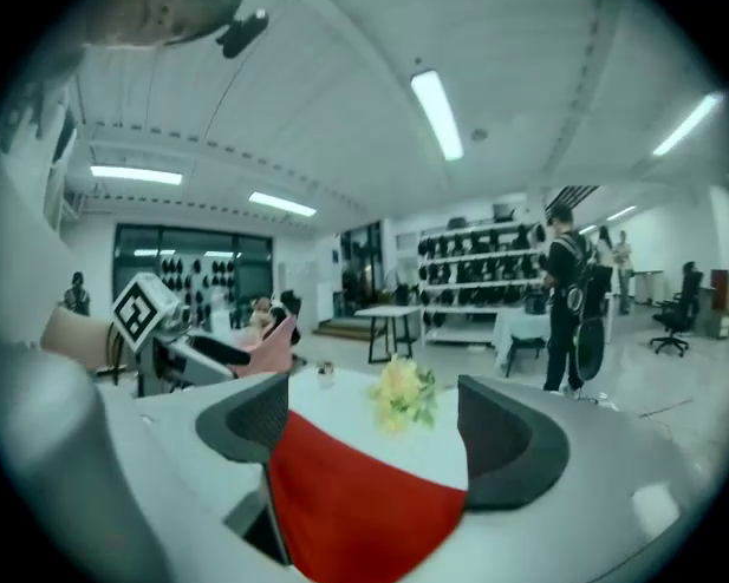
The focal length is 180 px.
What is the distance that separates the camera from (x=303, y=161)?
211.0cm

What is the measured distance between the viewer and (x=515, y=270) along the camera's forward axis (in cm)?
218.0

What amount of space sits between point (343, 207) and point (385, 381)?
11.712 ft

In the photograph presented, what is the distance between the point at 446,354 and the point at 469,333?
655 millimetres

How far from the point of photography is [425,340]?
2996 mm

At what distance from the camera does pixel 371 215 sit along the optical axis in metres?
4.01

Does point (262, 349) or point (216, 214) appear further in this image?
point (216, 214)

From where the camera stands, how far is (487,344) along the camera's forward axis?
2.53 meters

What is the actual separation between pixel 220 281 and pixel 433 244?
14.511 ft

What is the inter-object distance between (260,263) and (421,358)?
167.14 inches

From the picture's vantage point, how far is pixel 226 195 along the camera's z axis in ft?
8.27

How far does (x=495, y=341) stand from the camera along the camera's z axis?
1.95 meters

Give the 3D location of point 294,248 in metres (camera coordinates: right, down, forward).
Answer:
(-1.934, -1.191, 4.682)

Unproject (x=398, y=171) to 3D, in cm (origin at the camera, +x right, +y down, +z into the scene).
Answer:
(55.1, -195.6, 254.1)

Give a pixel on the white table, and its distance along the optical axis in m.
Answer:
(388,451), 0.259 m

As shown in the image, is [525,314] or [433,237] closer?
[525,314]

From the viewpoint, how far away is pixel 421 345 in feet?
9.89

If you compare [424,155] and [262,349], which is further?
[424,155]
